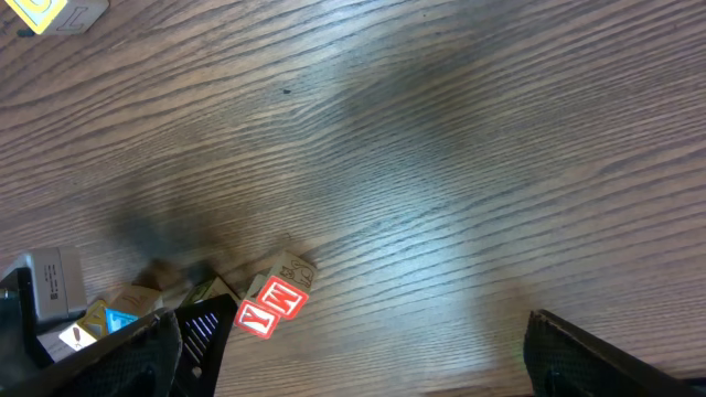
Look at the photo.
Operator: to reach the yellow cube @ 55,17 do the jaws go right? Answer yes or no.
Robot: no
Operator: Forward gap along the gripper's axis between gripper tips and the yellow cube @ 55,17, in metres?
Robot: 0.135 metres
